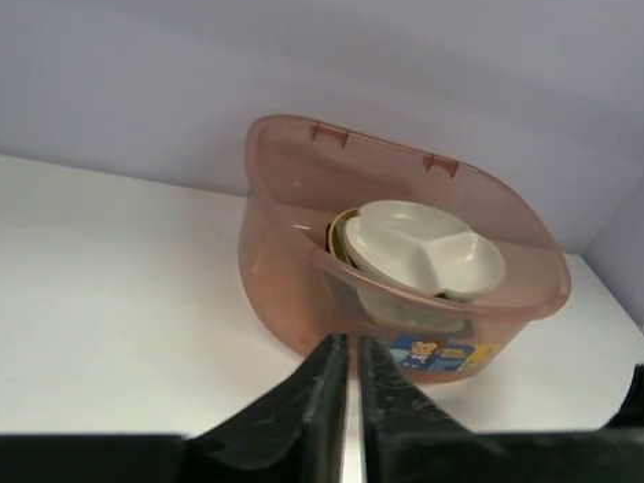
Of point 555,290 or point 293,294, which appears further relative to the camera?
point 555,290

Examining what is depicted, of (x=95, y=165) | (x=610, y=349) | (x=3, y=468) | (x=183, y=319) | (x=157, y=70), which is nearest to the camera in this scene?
(x=3, y=468)

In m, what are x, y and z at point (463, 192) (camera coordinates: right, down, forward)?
(0.208, -0.071, 0.780)

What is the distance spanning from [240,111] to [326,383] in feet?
2.175

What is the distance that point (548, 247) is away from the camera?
2.241 feet

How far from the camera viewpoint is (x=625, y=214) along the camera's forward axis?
0.970m

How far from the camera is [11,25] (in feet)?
2.020

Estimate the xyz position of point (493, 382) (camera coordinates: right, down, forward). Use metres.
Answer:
(0.217, 0.178, 0.653)

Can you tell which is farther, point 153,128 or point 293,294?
point 153,128

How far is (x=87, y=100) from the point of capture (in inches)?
26.77

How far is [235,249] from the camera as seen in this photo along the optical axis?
0.694 m

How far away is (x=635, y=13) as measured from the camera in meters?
0.759

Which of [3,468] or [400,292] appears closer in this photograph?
[3,468]

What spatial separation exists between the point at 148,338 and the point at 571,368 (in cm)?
56.8

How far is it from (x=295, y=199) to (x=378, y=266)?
0.204 metres

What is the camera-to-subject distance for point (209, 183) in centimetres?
78.4

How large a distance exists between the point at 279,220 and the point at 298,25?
29.6cm

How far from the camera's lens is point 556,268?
0.646m

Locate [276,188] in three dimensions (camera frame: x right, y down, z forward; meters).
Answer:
(-0.058, -0.068, 0.718)

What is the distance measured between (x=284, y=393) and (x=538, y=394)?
2.147 feet

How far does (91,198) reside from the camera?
2.229 ft

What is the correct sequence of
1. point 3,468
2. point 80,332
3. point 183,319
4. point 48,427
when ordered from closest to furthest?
point 3,468 < point 48,427 < point 80,332 < point 183,319

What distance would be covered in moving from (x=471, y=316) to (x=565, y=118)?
1.710 ft
